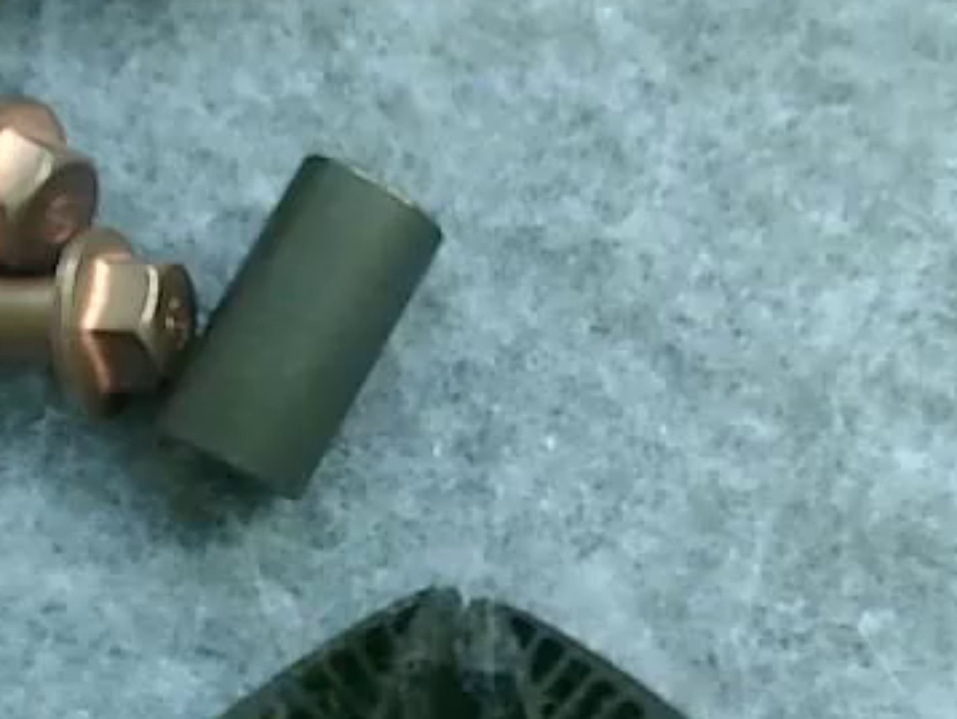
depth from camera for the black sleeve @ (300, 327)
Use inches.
around 4.9 inches

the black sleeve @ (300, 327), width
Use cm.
around 1.7 centimeters

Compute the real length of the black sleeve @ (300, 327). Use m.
around 0.033 meters

